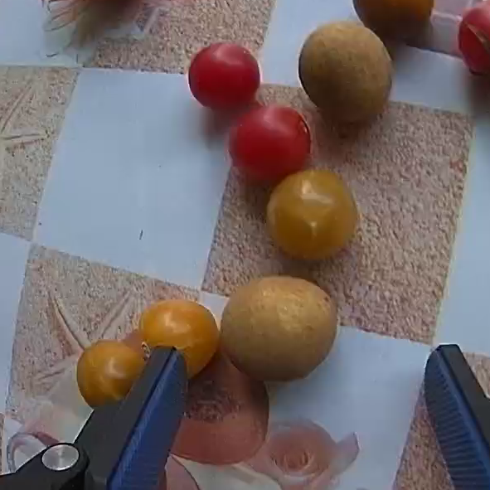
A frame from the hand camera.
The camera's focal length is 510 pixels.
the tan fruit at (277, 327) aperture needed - 3 cm
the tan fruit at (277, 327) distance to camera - 11 cm
